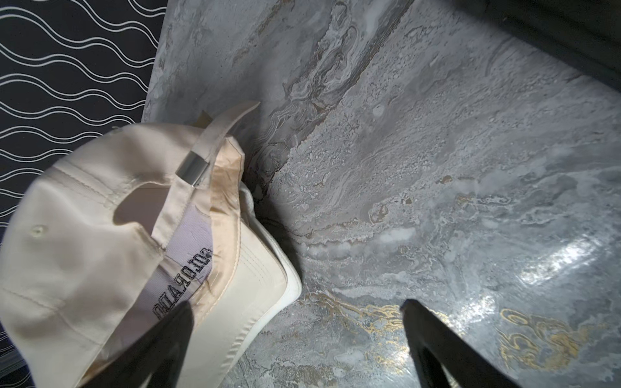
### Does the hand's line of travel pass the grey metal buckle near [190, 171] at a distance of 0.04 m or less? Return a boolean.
False

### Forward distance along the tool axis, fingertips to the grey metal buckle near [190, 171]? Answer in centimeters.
9.9 cm

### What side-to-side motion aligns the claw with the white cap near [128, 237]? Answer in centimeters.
Left 13.7 cm

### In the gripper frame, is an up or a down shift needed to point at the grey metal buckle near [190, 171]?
Up

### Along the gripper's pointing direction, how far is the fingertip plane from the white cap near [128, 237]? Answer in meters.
0.073 m

